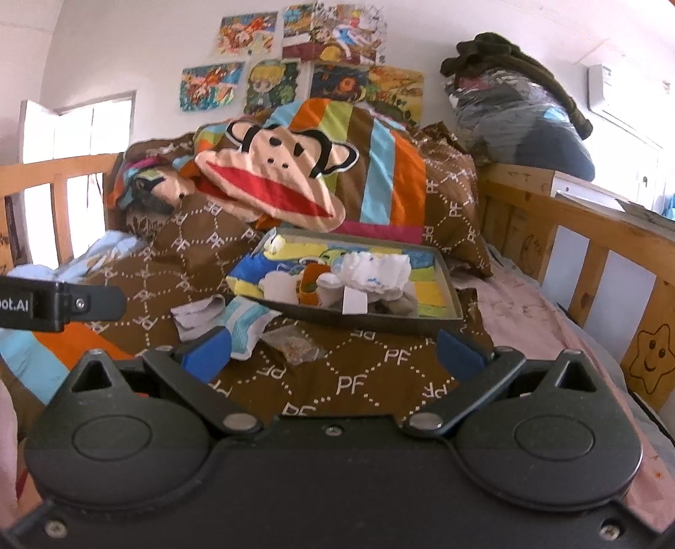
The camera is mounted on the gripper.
**how far away is point (472,219) from the camera in this shot
[A] 25.0 inches [B] 36.5 inches**
A

**Estimate the distance between the camera and point (290,371).
[A] 26.2 inches [B] 48.3 inches [C] 14.2 inches**
C

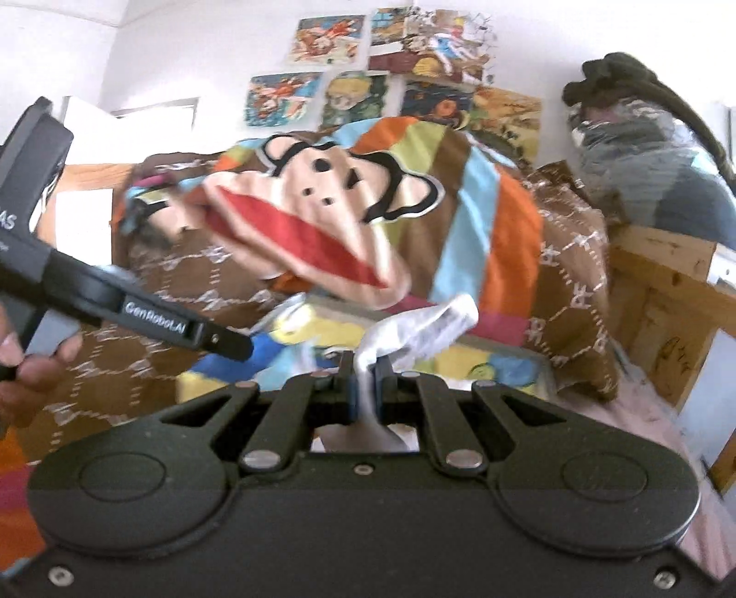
**how far away is point (574,224) from the camera in this shot
[A] 19.4 inches [B] 13.7 inches**
A

**Estimate the distance between the camera and point (275,99).
[A] 52.9 inches [B] 26.2 inches**
A

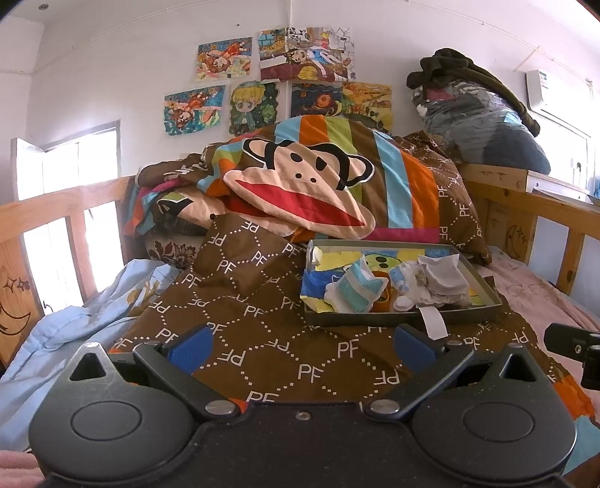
**how far away is point (408,133) from the camera in this shot
[A] 137.8 inches [B] 225.8 inches [C] 84.1 inches [D] 51.3 inches**
D

**Estimate the distance between the camera and point (342,24).
[A] 168.5 inches [B] 86.4 inches [C] 328.5 inches [D] 44.3 inches**
D

